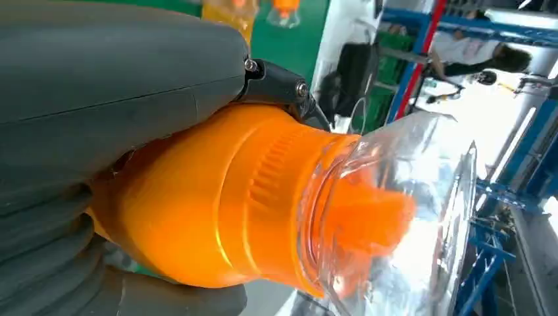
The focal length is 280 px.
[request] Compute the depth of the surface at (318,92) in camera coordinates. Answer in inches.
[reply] 34.6 in.
